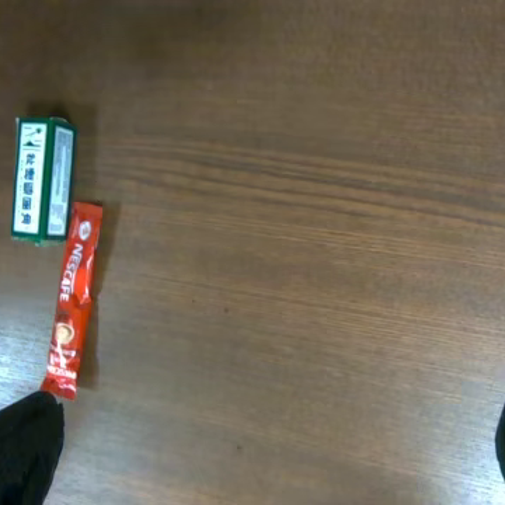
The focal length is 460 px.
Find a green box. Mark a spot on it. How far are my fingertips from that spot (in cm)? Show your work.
Where the fingertips would meet: pixel (277, 418), depth ≈ 9.5 cm
Green box: pixel (46, 133), depth ≈ 34.1 cm
Ahead = object depth − fingertip depth = 34.1 − 9.5 = 24.6 cm
Right of the fingertips ≈ -17.4 cm
Down from the fingertips ≈ -12.3 cm
Straight-line distance = √(ahead² + right² + down²) = √(24.6² + (-17.4)² + (-12.3)²) = 32.5 cm
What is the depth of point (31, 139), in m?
0.344
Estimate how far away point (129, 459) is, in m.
0.365
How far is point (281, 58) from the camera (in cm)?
32.6
